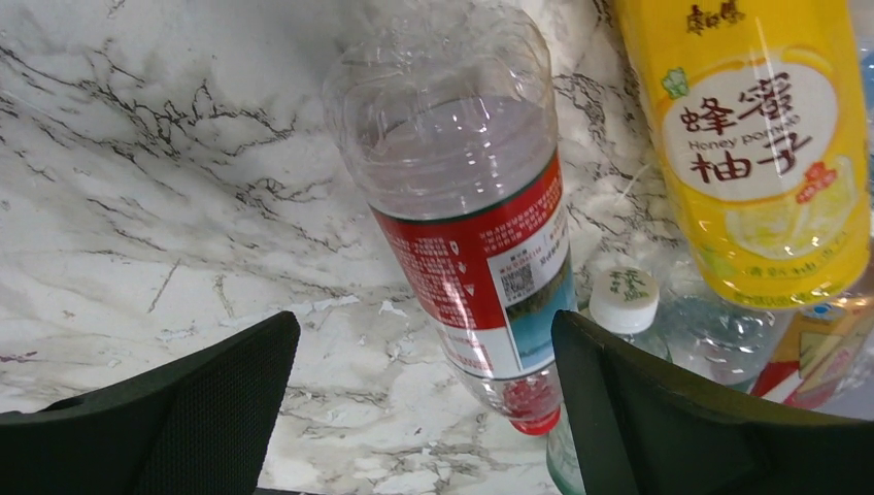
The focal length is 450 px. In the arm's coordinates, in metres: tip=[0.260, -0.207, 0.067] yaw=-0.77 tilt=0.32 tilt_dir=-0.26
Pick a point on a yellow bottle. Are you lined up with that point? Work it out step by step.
Yellow bottle: pixel (744, 66)
Where the gripper would land: (414, 295)
Error right in the image ≈ 0.097 m
Error up in the image ≈ 0.070 m
Image right, in the arm's axes = (cos(yaw), sin(yaw)) = (cos(-0.77), sin(-0.77)) = (0.718, -0.696)
Image up, in the arm's axes = (-sin(yaw), cos(yaw)) = (0.696, 0.718)
Move = error right · image right + error up · image up = 0.097 · (0.718, -0.696) + 0.070 · (0.696, 0.718) = (0.118, -0.017) m
Target = tip + move = (0.260, -0.207) + (0.118, -0.017) = (0.378, -0.224) m
Distance to move = √(0.118² + (-0.017)²) = 0.119 m
Lined up (within 0.02 m)? 0.119 ≥ 0.02, so no
